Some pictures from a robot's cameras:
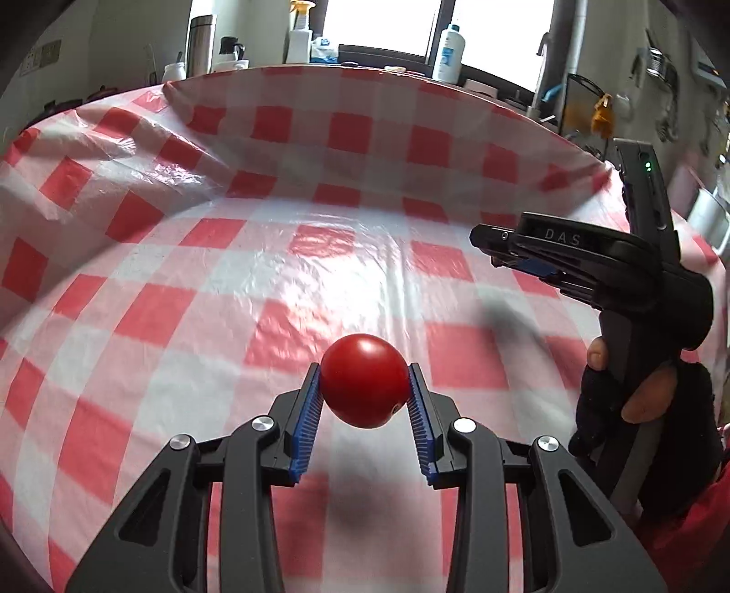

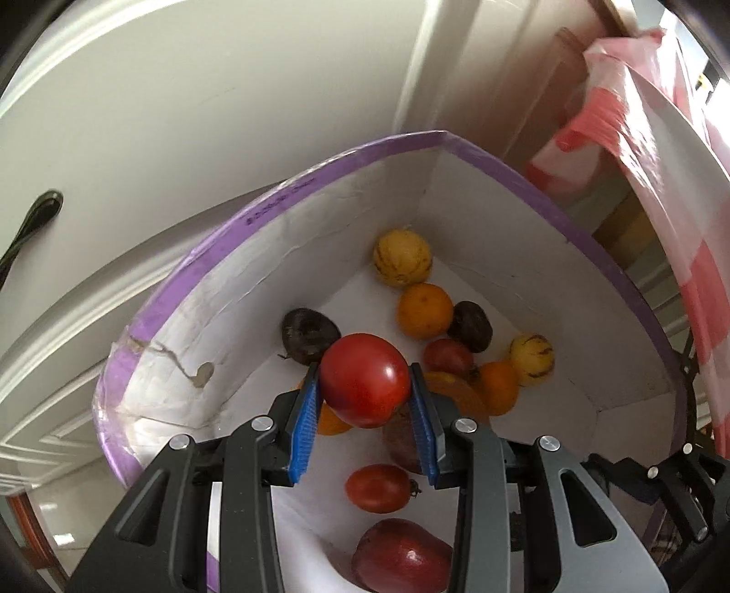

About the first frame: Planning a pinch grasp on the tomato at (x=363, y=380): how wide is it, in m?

Just about 0.036 meters.

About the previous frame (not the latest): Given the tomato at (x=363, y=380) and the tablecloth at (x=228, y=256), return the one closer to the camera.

The tomato is nearer the lens.

